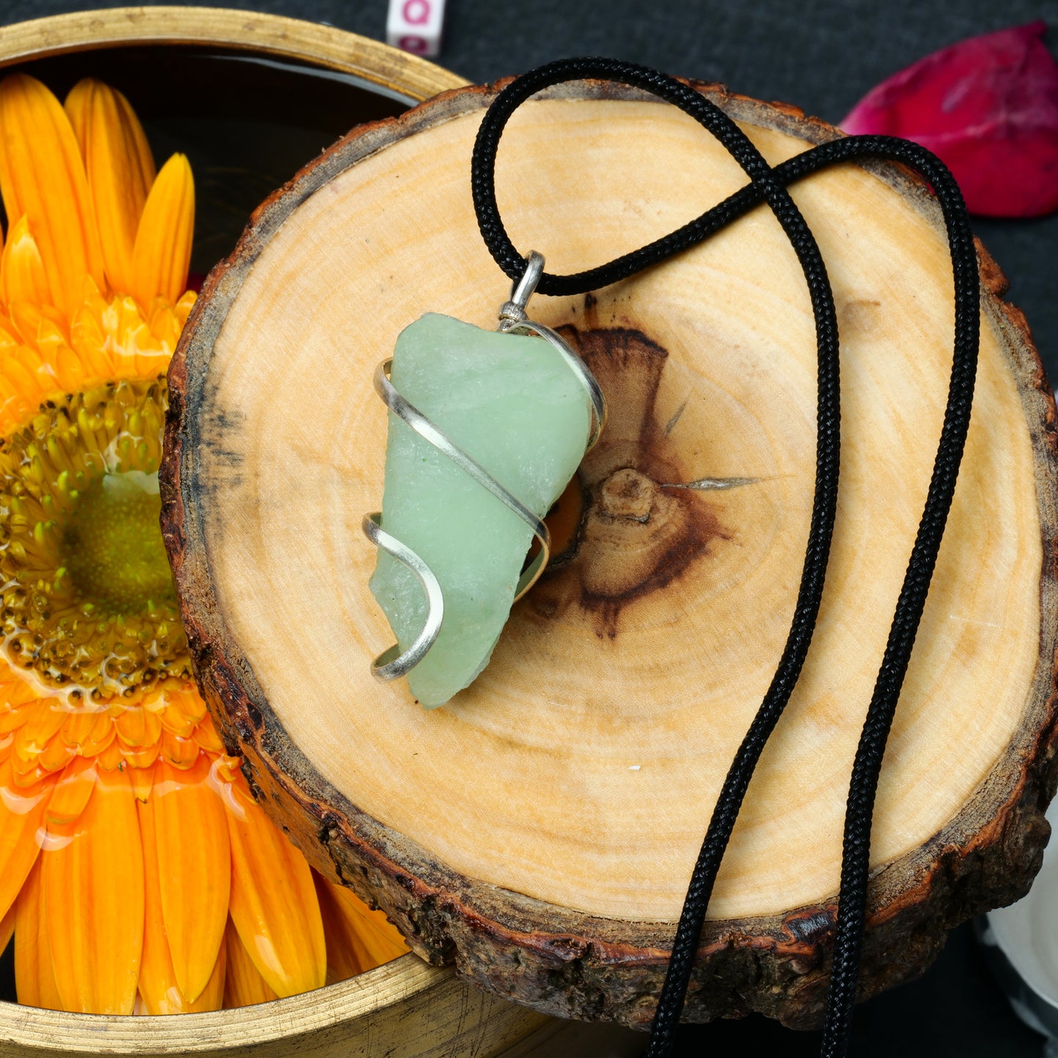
Judging by the image, how wide do you think the yellow flower petal @ [99, 901] is?
Answer:
Around 1.3 centimetres
How wide is the silver wire wrap where the fingers would close on it?
Answer:
Around 2.4 centimetres
Actual length of the green aventurine stone pendant, please.
Answer:
Around 5.1 centimetres
What's the biggest dimension of the silver wire wrap?
Answer:
Around 4.8 centimetres
Guess how far the yellow flower petal @ [99, 901] is from the lens.
Answer:
Around 22.9 centimetres
